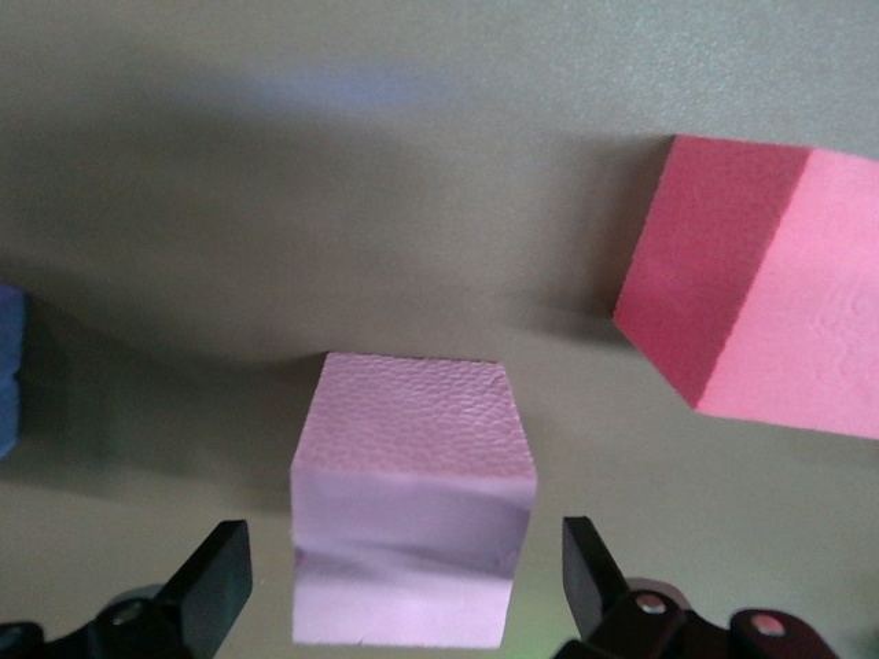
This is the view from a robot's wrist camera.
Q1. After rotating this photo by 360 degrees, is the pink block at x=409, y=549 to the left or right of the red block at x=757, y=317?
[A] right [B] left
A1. B

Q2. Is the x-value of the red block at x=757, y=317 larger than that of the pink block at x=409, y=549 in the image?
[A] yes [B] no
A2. A

